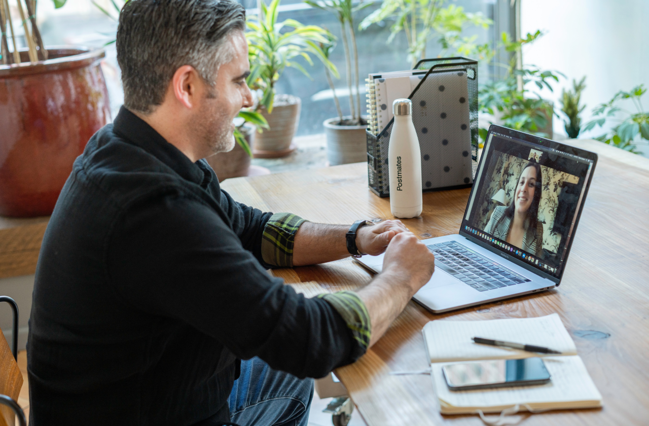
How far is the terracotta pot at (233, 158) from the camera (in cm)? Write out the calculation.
Edge pixels: (212, 168), (254, 128)
Actual span across the view ≈ 27.2 cm
Apparent span = √((254 − 212)² + (168 − 128)²) = 58 px
Focal length ≈ 570 px
Depth = focal length × actual span ÷ apparent span = 570 × 27.2 ÷ 58 = 267.3 cm
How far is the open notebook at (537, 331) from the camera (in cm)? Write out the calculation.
Edge pixels: (430, 370), (582, 361)
Actual span across the view ≈ 20.8 cm
Apparent span = √((582 − 430)² + (370 − 361)²) = 152 px
Depth = focal length × actual span ÷ apparent span = 570 × 20.8 ÷ 152 = 78.0 cm
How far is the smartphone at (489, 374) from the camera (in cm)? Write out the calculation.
Edge pixels: (444, 378), (547, 369)
Actual span across the view ≈ 13.5 cm
Apparent span = √((547 − 444)² + (378 − 369)²) = 103 px
Depth = focal length × actual span ÷ apparent span = 570 × 13.5 ÷ 103 = 74.7 cm
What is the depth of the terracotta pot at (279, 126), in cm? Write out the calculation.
Edge pixels: (281, 94), (273, 157)
Actual span across the view ≈ 35.8 cm
Apparent span = √((281 − 273)² + (157 − 94)²) = 64 px
Depth = focal length × actual span ÷ apparent span = 570 × 35.8 ÷ 64 = 318.8 cm
